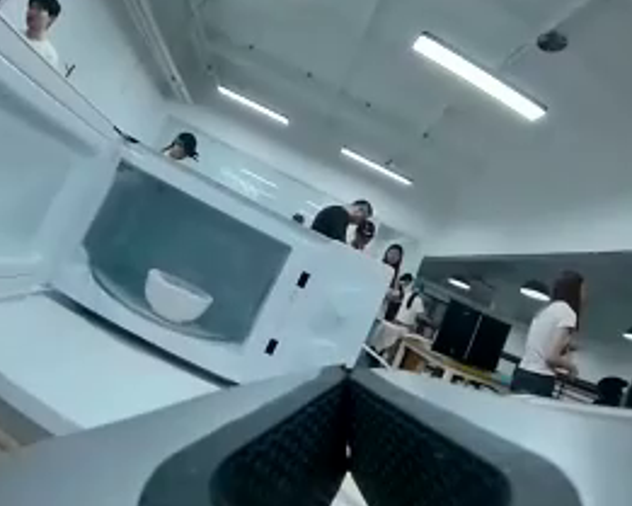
Question: From where this photo was taken, how far away is the surface at (219, 52) (m)?
Answer: 5.057 metres from the camera.

Question: How much is the distance from the surface at (211, 228) to the surface at (194, 8) (m)?
Answer: Around 4.681 metres, point to point.

Question: Distance from camera: which is greater, the surface at (211, 228) or the surface at (194, 8)?
Answer: Looks like the surface at (194, 8).

Question: In terms of distance to the camera, which is greater: the surface at (119, 107) or the surface at (85, 352)?
Answer: The surface at (119, 107) is more distant.

Question: Give me the range from the camera to the surface at (289, 308). Report lengths in m.
Answer: That's 0.506 metres.

